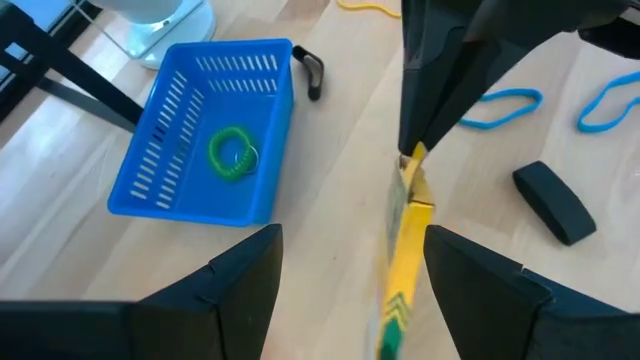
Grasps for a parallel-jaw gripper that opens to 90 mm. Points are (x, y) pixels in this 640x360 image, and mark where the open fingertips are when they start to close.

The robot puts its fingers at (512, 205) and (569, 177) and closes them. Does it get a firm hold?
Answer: Yes

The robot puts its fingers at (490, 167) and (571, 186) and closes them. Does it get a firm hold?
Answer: No

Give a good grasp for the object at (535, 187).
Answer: [[522, 217], [577, 188]]

